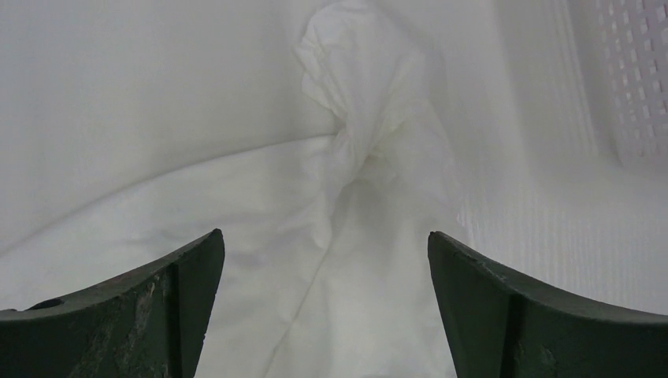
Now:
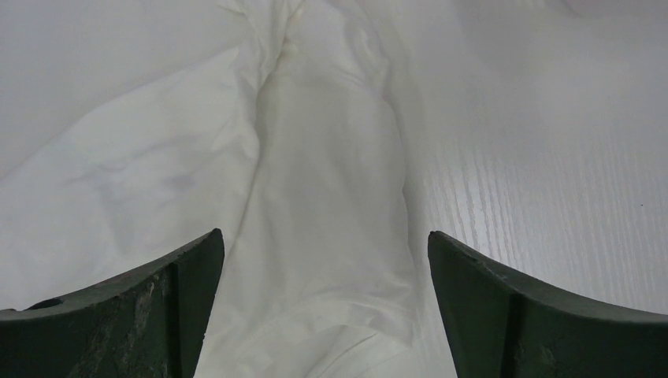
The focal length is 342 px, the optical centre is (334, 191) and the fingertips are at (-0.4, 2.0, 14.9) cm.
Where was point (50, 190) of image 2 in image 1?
[101, 248]
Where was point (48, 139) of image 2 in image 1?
[106, 195]
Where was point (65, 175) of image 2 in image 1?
[120, 235]
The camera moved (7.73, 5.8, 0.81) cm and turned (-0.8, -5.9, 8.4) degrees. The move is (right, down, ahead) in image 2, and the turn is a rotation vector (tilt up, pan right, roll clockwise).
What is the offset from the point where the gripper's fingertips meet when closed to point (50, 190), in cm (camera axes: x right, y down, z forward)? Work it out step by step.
Match in image 1: (101, 248)
Lens distortion: small
Without the rotation = (101, 248) rotated by (0.8, 5.9, -8.4) degrees = (159, 269)
Disparity in x = 159 - 50 = 109 px
Pixels from centre = 159 - 334 = -175 px
Depth = (focal length × move right - pixels from centre × move ahead) / disparity = (342 × 7.73 - (-175) × 0.81) / 109 = (2643.66 - (-141.75)) / 109 = 2785.41 / 109 = 25.6 cm
Right of the camera ≈ -21.6 cm
Down from the camera ≈ 0.0 cm
From the fingertips = (right, down, depth) - fingertips = (-21.6, 0.0, 25.6) - (-0.4, 2.0, 14.9) = (-21.2, -2.0, 10.7) cm
Would closing now pinch that exact spot? no
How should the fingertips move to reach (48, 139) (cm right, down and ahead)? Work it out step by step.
Match in image 1: (106, 195)
Lens distortion: small
Without the rotation = (106, 195) rotated by (0.8, 5.9, -8.4) degrees = (156, 219)
Disparity in x = 156 - 48 = 108 px
Pixels from centre = 156 - 334 = -178 px
Depth = (focal length × move right - pixels from centre × move ahead) / disparity = (342 × 7.73 - (-178) × 0.81) / 108 = (2643.66 - (-144.18)) / 108 = 2787.84 / 108 = 25.8 cm
Right of the camera ≈ -22.0 cm
Down from the camera ≈ -3.9 cm
From the fingertips = (right, down, depth) - fingertips = (-22.0, -3.9, 25.8) - (-0.4, 2.0, 14.9) = (-21.6, -5.9, 10.9) cm
Would closing now pinch that exact spot? no
